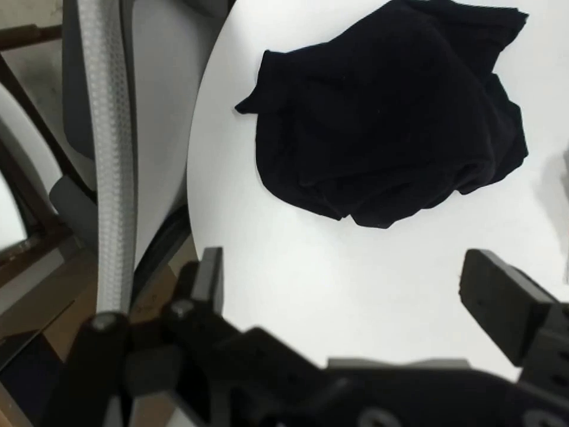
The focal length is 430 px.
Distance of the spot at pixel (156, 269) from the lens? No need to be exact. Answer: approximately 55 cm
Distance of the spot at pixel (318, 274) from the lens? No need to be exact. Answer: approximately 63 cm
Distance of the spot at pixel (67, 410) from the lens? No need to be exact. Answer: approximately 8 cm
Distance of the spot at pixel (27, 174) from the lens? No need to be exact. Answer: approximately 104 cm
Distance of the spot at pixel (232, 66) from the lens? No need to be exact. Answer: approximately 55 cm
